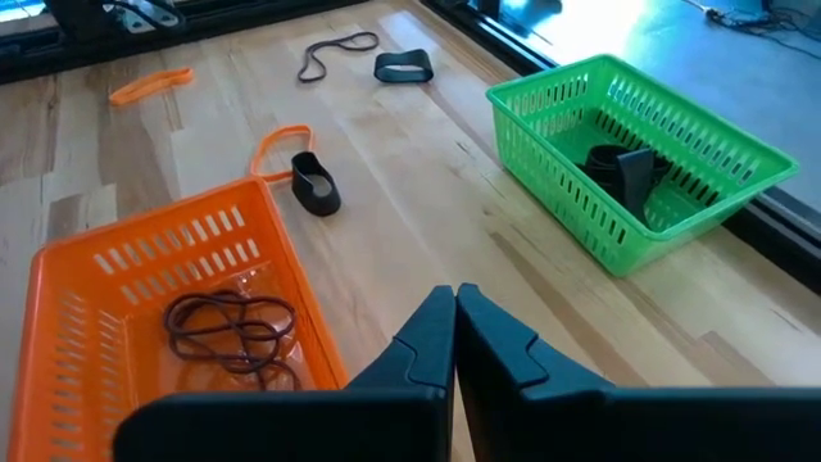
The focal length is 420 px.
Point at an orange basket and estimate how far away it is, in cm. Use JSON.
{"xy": [100, 366], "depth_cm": 20.0}
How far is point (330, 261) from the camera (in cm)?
26.4
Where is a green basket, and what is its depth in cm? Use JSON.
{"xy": [592, 103], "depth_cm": 33.0}
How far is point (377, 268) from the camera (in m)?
0.259
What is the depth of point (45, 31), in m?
0.441
